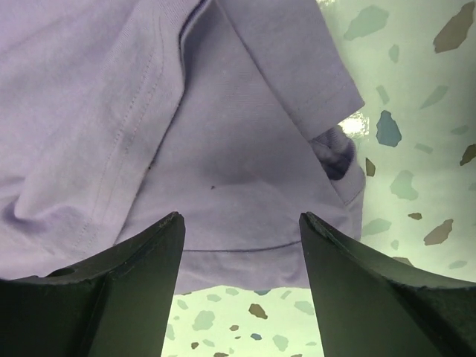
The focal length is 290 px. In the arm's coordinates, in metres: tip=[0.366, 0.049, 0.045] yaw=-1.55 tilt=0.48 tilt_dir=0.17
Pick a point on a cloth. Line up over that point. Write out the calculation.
Cloth: pixel (146, 109)
Where the gripper would land: (245, 193)
Error right in the image: about -0.052 m
Error up in the image: about 0.050 m
Image right, in the arm's axes = (cos(yaw), sin(yaw)) = (cos(-1.55), sin(-1.55)) = (0.021, -1.000)
Image up, in the arm's axes = (-sin(yaw), cos(yaw)) = (1.000, 0.021)
Move = error right * image right + error up * image up = -0.052 * (0.021, -1.000) + 0.050 * (1.000, 0.021) = (0.049, 0.053) m
Target = tip + move = (0.366, 0.049) + (0.049, 0.053) = (0.415, 0.102) m
Distance to move = sqrt(0.049^2 + 0.053^2) = 0.072 m
Lined up before moving (within 0.02 m)? 0.072 >= 0.02, so no
